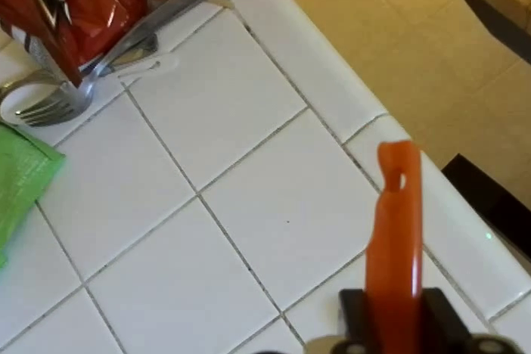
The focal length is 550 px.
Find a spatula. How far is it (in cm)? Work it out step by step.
Location: (400, 234)
Endpoints: (365, 270), (421, 271)
Size in the image = sqrt((421 - 365)^2 + (271 - 270)^2) = 56 px
True size: about 1.6 cm
Depth = focal length * true size / size in the image = 550 * 1.6 / 56 = 15.7 cm
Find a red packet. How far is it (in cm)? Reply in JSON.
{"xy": [108, 18], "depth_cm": 43.6}
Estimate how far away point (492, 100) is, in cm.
137.1
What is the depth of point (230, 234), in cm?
40.8
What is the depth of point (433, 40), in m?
1.442
